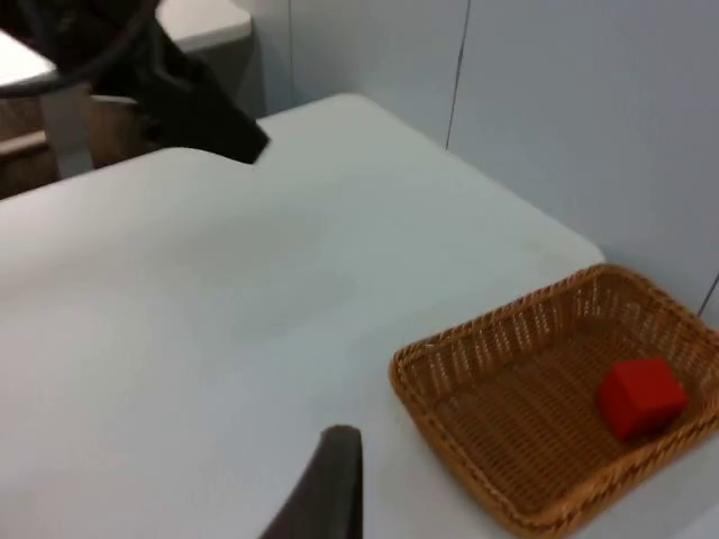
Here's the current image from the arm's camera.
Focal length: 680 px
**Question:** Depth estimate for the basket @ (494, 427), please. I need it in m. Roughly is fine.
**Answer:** 0.61

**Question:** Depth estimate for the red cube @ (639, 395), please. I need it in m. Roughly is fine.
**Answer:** 0.57

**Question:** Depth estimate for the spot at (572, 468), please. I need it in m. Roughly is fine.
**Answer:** 0.58

